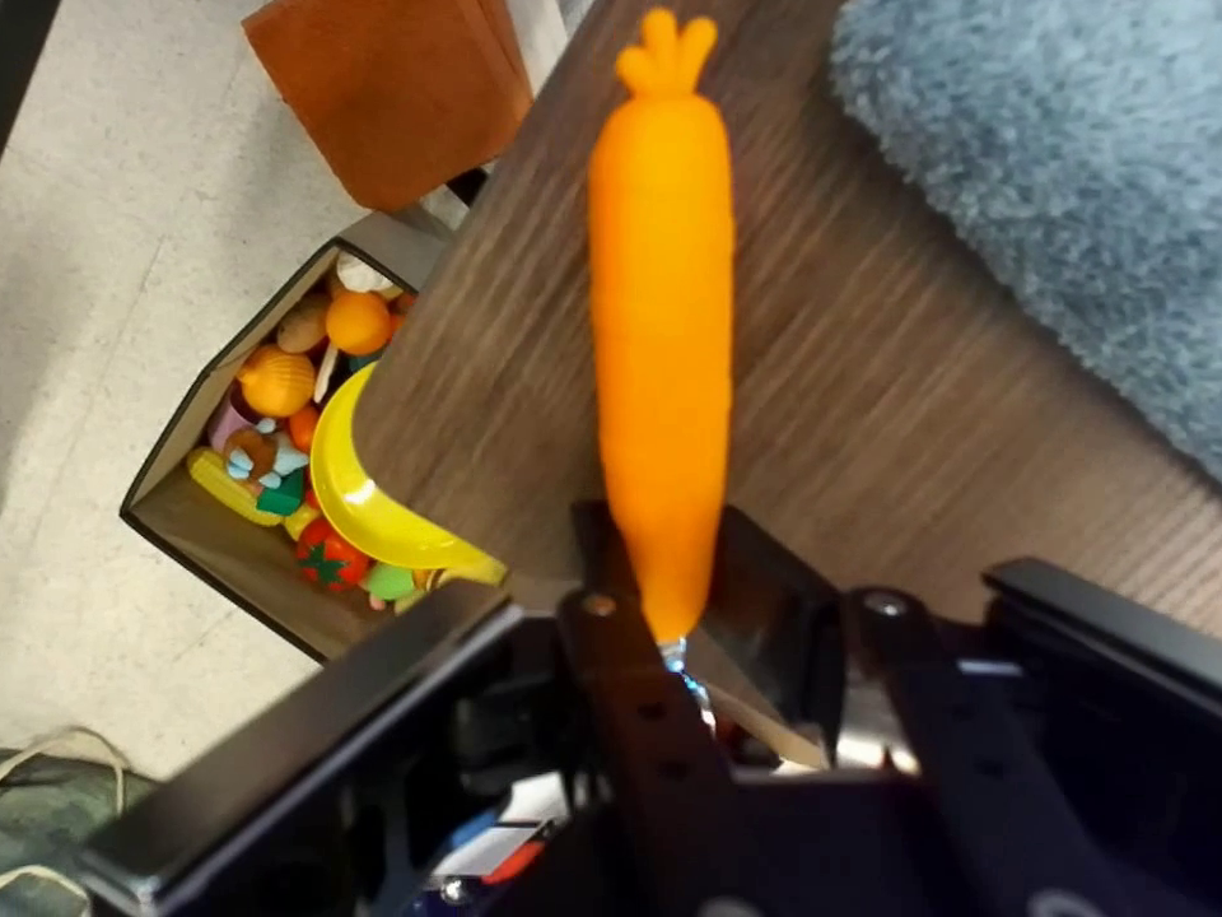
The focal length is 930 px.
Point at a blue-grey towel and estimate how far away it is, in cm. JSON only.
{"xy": [1100, 125], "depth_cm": 12.5}
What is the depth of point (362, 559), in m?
0.754
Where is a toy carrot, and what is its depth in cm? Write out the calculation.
Pixel: (658, 170)
Edge pixels: (594, 327), (731, 324)
Apparent span = √((731 - 594)² + (327 - 324)²) = 137 px
True span ≈ 2.2 cm
Distance = focal length · true span / apparent span = 930 · 2.2 / 137 = 14.9 cm
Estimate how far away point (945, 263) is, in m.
0.163
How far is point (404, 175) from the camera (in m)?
0.734
